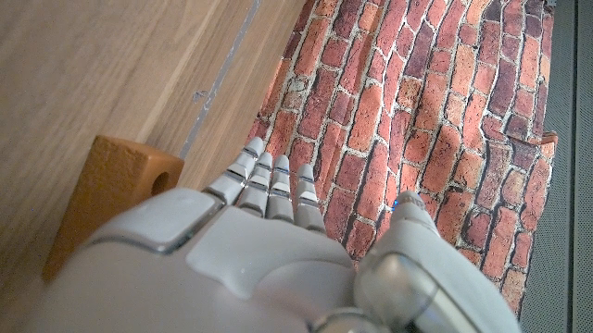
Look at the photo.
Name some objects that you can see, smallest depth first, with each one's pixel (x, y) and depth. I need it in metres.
- orange wooden block: [117, 175], 0.142 m
- brick pattern cloth: [443, 101], 0.601 m

